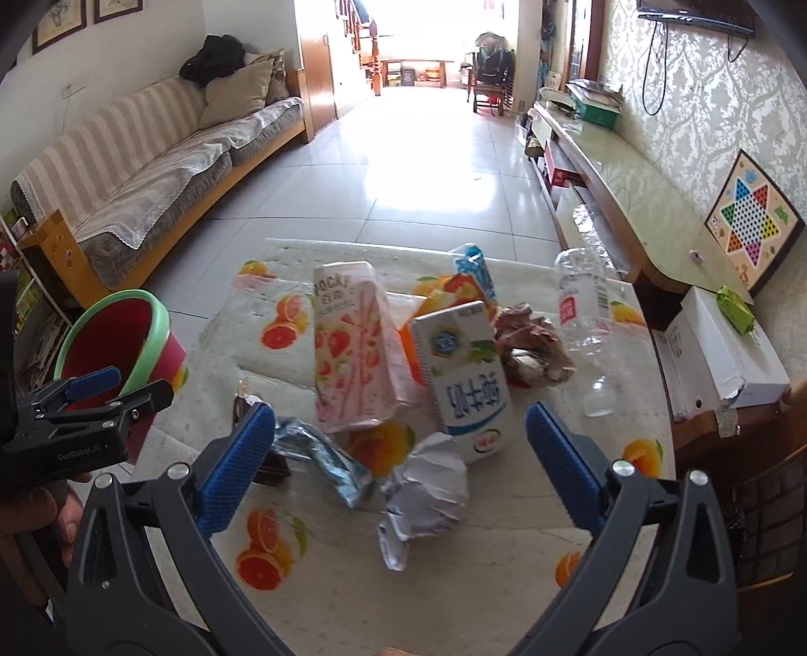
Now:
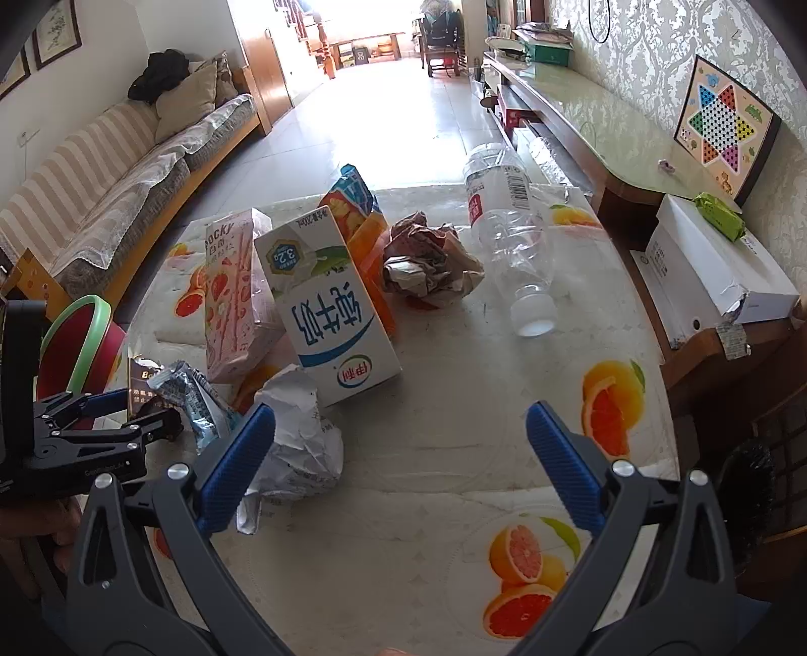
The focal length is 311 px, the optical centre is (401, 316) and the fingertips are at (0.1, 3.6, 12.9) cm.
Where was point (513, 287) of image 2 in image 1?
[585, 376]
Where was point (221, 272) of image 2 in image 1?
[341, 328]
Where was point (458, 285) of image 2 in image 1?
[554, 375]
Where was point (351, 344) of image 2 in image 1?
[488, 420]
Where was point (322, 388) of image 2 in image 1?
[462, 453]
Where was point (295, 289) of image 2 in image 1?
[451, 372]
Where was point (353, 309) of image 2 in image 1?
[494, 393]
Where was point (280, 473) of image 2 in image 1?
[429, 520]
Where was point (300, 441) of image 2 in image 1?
[454, 496]
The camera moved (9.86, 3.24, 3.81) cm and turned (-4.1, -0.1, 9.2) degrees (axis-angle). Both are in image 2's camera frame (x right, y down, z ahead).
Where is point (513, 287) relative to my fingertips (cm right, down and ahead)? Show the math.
Match in image 1: (585, 376)
Lens distortion: too large to triangulate
Depth by eye: about 21.2 cm
Right of the camera: about 8.0 cm
Down from the camera: about -2.0 cm
From the fingertips = (right, down, depth) - fingertips = (8.0, -2.0, 21.2) - (0.1, 3.6, 12.9) = (7.9, -5.6, 8.3) cm
If I closed now, would that point be between the fingertips? no
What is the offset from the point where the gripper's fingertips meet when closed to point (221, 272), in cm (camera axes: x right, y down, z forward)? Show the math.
Match in image 1: (341, 328)
Lens distortion: too large to triangulate
Depth by eye: about 22.1 cm
Right of the camera: about -14.6 cm
Down from the camera: about -3.6 cm
From the fingertips = (right, down, depth) - fingertips = (-14.6, -3.6, 22.1) - (0.1, 3.6, 12.9) = (-14.7, -7.2, 9.2) cm
If I closed now, would that point be between the fingertips? no
